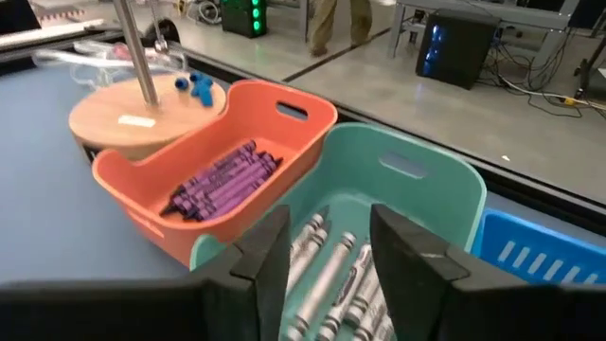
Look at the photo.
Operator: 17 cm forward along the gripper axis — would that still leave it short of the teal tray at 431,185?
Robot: No
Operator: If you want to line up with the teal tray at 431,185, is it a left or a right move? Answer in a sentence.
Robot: The answer is right.
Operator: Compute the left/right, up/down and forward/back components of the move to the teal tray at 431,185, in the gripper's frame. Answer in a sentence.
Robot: It's 7.5 cm to the right, 2.6 cm down and 9.1 cm forward.
